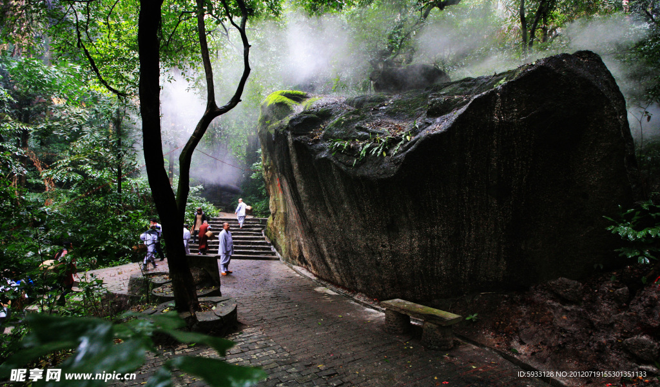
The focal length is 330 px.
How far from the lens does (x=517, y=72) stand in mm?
5195

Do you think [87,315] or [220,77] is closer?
[87,315]

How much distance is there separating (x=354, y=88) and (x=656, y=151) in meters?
9.88

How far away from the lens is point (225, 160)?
90.6ft

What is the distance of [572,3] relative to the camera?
930 centimetres

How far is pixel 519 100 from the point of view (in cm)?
507

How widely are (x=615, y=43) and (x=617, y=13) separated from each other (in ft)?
2.71

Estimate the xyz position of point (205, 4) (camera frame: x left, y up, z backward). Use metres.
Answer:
(2.59, 3.94, -6.87)

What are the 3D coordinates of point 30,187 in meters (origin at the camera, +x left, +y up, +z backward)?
(15.71, 0.32, -17.27)

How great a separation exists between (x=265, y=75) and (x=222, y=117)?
6.62m

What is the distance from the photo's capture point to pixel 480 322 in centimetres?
576

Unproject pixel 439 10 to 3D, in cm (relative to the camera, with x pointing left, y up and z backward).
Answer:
(-357, 594, -1070)

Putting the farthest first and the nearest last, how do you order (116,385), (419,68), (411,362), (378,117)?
(419,68), (378,117), (411,362), (116,385)

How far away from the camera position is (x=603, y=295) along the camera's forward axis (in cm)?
482

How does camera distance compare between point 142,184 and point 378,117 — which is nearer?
point 378,117

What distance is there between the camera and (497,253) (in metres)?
5.69

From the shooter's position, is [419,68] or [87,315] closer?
[87,315]

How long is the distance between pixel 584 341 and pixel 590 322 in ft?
0.98

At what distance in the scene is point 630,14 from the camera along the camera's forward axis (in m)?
8.40

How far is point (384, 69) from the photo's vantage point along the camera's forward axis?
10852 millimetres

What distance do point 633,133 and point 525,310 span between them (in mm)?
6399

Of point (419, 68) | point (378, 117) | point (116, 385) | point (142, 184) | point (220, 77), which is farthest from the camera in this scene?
point (220, 77)

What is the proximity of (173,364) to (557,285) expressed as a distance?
619cm
